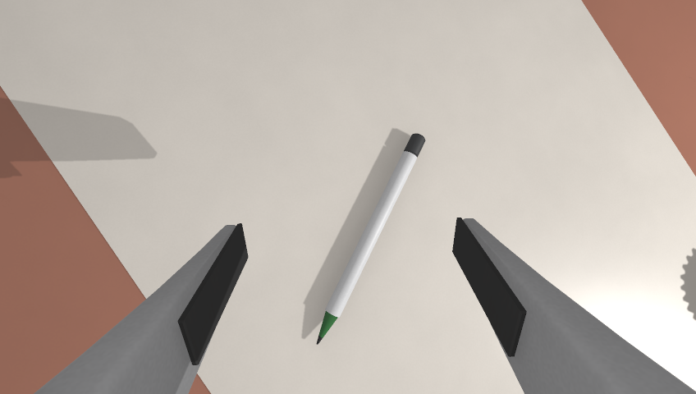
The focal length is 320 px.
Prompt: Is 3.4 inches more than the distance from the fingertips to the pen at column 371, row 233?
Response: yes

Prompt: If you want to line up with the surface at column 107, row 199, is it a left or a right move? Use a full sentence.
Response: The surface at column 107, row 199 lies to the gripper's left.

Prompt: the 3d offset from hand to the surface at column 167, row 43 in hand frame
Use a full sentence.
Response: The displacement from the fingertips to the surface at column 167, row 43 in the end-effector frame is 3.5 inches to the left, 2.2 inches up and 3.5 inches forward.

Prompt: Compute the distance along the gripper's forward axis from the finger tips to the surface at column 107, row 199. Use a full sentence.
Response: Along the gripper's pointing direction, the surface at column 107, row 199 lies ahead of the fingertips by 1.9 inches.

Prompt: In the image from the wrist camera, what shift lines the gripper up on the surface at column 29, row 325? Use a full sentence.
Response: For the TCP to aim directly at the surface at column 29, row 325, the required in-plane correction is 5.4 inches to the left and 2.1 inches down.

